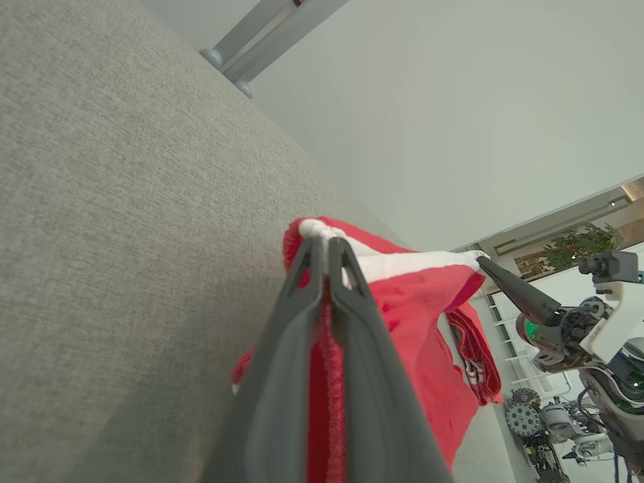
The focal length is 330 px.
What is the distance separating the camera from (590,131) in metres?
0.773

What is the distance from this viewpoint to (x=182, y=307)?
0.136 m

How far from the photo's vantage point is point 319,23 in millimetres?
503

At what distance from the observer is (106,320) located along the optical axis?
110mm

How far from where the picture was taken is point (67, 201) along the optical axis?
0.377ft

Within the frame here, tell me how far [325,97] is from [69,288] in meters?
0.593

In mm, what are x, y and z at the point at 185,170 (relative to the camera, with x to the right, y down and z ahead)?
(-73, -38, 171)

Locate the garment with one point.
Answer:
(415, 315)

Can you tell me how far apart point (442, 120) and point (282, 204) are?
0.583m

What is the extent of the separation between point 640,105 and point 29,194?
107.9 centimetres

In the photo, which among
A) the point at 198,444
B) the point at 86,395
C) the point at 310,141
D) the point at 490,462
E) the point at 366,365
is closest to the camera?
the point at 366,365

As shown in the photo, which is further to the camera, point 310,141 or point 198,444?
point 310,141

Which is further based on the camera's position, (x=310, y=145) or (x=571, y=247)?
(x=571, y=247)

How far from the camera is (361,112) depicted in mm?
649

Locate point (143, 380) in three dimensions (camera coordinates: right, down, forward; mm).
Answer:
(-62, 49, 113)

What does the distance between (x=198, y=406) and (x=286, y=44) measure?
559 mm

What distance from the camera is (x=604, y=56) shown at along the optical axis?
0.611 meters

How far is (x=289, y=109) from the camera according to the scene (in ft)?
2.047
